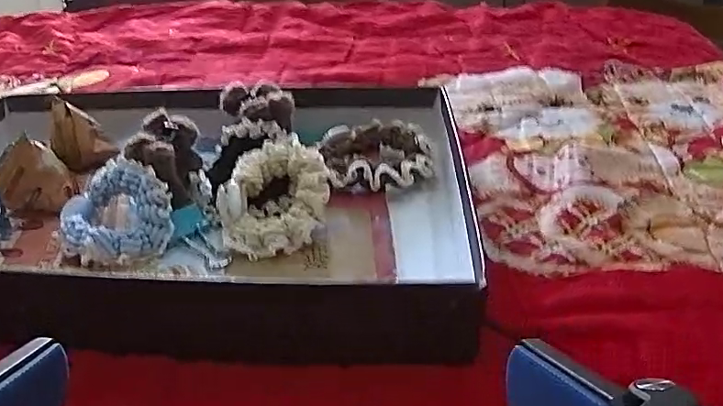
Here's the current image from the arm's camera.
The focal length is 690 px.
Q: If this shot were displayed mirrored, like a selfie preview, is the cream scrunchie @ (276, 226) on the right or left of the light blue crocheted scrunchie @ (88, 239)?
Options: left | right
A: left
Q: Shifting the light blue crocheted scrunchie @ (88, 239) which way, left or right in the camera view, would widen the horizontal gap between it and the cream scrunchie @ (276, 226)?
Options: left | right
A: left
